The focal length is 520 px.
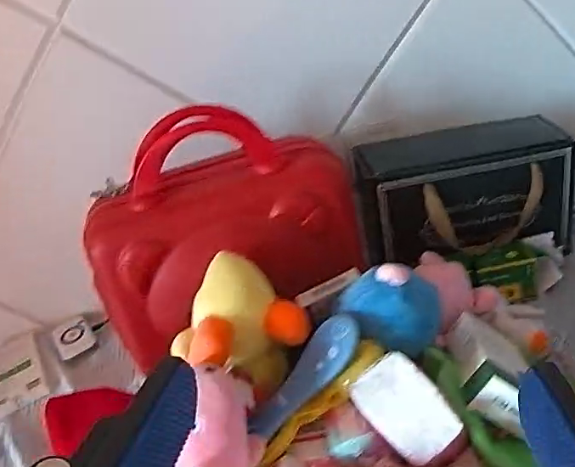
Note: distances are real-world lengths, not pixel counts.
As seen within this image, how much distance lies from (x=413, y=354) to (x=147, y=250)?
273mm

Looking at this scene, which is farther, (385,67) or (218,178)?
(385,67)

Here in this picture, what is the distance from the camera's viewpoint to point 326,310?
506mm

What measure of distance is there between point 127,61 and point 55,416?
452 millimetres

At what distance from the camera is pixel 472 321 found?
476mm

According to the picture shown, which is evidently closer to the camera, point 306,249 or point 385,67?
point 306,249

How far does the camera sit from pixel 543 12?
2.373 feet

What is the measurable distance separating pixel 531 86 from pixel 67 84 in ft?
2.349

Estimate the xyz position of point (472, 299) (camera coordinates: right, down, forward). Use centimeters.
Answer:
(19.9, 7.2, 53.7)

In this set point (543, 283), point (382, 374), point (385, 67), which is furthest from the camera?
point (385, 67)

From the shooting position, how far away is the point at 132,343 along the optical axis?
0.549 meters

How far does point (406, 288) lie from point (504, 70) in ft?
1.628

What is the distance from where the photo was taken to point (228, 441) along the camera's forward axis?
0.360 m

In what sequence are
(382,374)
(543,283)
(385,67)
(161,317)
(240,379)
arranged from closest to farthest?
(382,374) → (240,379) → (161,317) → (543,283) → (385,67)

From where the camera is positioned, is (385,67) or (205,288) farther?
(385,67)

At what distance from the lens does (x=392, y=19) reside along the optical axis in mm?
688

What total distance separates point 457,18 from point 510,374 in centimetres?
54.5

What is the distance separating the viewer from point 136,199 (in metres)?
0.512

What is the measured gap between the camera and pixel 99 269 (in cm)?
50.9

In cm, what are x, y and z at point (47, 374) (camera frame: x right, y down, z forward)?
(-34.5, 19.8, 66.6)

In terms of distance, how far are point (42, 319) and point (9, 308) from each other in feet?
0.193

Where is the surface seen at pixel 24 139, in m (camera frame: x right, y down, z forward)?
(-0.367, -0.126, 0.649)

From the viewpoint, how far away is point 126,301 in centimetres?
52.1
